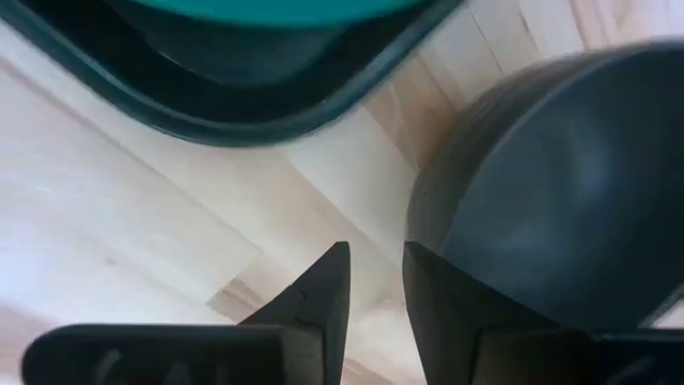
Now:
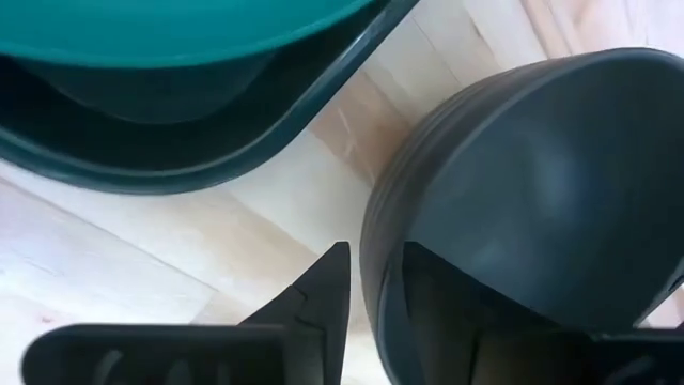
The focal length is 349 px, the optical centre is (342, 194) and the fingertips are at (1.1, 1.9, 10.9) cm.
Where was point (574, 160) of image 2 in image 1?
[611, 153]
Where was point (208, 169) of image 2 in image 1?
[268, 130]
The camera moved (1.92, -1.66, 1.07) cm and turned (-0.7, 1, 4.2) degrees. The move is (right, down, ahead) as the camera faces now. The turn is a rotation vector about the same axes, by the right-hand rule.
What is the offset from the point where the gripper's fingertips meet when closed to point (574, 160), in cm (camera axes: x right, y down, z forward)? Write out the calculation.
Same point in image 1: (611, 153)
Lens distortion: small
Corrected for the turn = (611, 153) rotated by (0.7, -1, -4.2) degrees = (598, 130)
Shift in y = 130 − 160 = -30 px
Pixels from centre = 130 − 194 = -64 px
Depth = (focal length × move down − pixels from centre × move ahead) / shift = (349 × (-1.66) − (-64) × 1.07) / (-30) = (-579.34 − (-68.48)) / (-30) = -510.86 / (-30) = 17.0 cm
Right of the camera = (x − centre x) × depth / focal length = (574 − 342) × 17.0 / 349 = 11.3 cm
Down from the camera = (y − centre y) × depth / focal length = (160 − 194) × 17.0 / 349 = -1.7 cm
From the fingertips = (right, down, depth) − fingertips = (11.3, -1.7, 17.0) − (1.1, 1.9, 10.9) = (10.2, -3.6, 6.1) cm
Between the fingers? no
